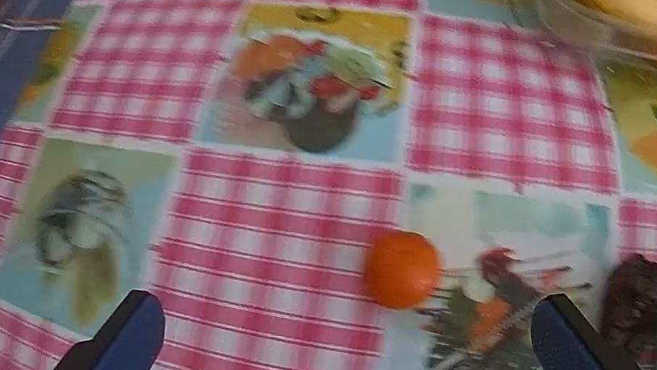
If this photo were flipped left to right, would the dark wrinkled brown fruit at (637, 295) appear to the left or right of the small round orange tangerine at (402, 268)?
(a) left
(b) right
(a) left
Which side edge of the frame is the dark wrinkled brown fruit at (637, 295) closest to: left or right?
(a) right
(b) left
(a) right
